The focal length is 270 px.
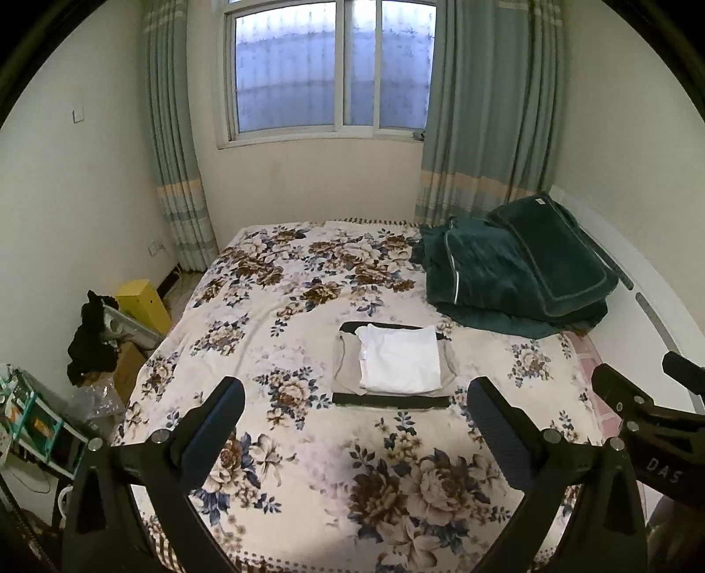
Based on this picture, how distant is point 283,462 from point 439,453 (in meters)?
0.44

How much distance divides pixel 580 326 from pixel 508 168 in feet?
3.58

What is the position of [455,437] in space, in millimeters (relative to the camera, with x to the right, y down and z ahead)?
(284, 417, 684)

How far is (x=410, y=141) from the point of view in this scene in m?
1.48

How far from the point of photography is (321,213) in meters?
1.82

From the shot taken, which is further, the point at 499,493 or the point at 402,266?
the point at 402,266

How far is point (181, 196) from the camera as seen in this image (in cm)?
156.9

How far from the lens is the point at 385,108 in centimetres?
152.0

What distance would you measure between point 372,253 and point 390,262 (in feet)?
0.40

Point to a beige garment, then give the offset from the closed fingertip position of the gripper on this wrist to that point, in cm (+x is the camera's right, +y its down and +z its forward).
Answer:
(346, 363), offset (-3.6, 14.6, 59.3)

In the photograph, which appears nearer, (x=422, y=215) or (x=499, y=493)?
(x=499, y=493)

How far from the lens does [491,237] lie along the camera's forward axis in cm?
110.4

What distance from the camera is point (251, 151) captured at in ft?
5.07

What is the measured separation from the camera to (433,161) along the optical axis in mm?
1482

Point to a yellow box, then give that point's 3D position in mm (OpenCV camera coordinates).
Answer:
(143, 303), at (-1320, 38, 1246)

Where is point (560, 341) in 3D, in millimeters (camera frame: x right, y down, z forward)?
(934, 205, 980)

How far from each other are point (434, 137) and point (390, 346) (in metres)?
1.35

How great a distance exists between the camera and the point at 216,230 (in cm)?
192.6
